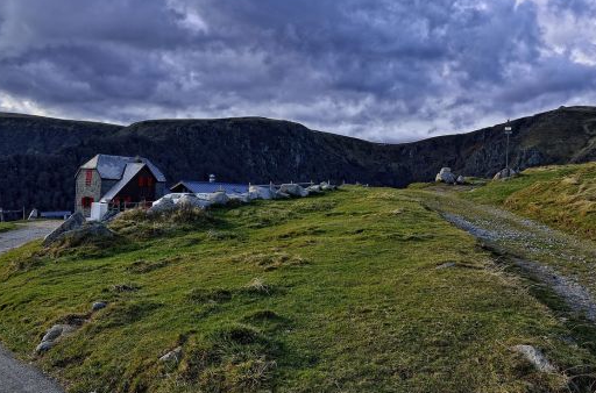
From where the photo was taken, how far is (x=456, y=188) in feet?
239

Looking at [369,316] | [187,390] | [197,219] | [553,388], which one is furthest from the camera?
[197,219]

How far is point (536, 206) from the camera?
40617mm

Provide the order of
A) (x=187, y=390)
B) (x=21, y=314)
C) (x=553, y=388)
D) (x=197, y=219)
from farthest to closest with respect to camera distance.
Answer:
1. (x=197, y=219)
2. (x=21, y=314)
3. (x=187, y=390)
4. (x=553, y=388)

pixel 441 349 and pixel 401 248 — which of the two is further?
pixel 401 248

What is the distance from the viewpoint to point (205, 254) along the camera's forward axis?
26.4 m

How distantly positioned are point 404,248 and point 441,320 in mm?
10257

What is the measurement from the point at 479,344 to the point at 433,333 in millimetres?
1107

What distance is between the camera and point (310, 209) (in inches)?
1656

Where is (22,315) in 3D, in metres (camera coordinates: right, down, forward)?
(-9.83, 4.27, 20.03)

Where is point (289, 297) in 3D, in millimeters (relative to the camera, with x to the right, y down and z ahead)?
(-247, 3077, 16513)

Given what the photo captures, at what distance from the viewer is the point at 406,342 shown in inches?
469

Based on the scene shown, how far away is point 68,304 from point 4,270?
13235mm

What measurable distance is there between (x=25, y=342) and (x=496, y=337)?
13.9 metres

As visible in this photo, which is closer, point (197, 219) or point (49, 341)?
point (49, 341)

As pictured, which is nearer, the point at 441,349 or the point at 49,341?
the point at 441,349

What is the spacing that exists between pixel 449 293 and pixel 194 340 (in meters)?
7.05

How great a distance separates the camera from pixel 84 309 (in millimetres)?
18197

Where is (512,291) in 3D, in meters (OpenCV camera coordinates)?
(6.17, 2.73, 15.09)

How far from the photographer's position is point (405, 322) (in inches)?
512

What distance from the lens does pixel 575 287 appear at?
17.9 meters

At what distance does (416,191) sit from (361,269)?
149 ft

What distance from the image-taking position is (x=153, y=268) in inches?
967
